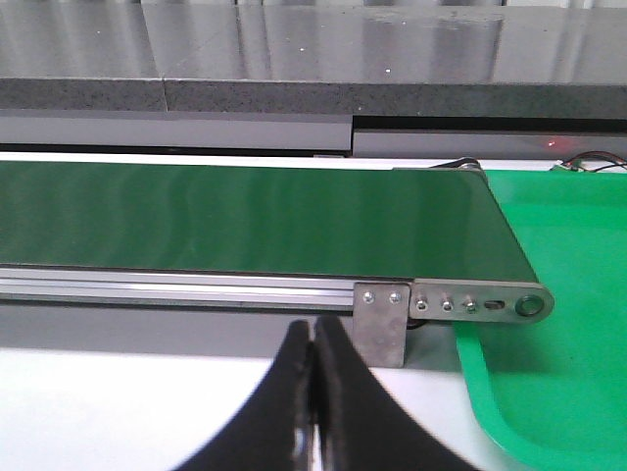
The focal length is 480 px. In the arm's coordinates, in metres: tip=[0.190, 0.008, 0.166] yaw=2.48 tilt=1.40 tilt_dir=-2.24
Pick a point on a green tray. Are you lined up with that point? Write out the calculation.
Green tray: at (547, 382)
Where the gripper would land if lowered straight down: below the image
Offset right in the image ≈ 0.147 m
Offset up in the image ≈ 0.131 m
Image right, in the arm's axes = (cos(yaw), sin(yaw)) = (cos(2.48), sin(2.48)) = (-0.789, 0.614)
Image up, in the arm's axes = (-sin(yaw), cos(yaw)) = (-0.614, -0.789)
Move = offset right × image right + offset up × image up = 0.147 × (-0.789, 0.614) + 0.131 × (-0.614, -0.789) = (-0.196, -0.013) m
New position = tip + move = (0.190, 0.008) + (-0.196, -0.013) = (-0.006, -0.005) m
Length of the move = √((-0.196)² + (-0.013)²) = 0.196 m
Lined up (within 0.02 m)? 0.196 ≥ 0.02, so no
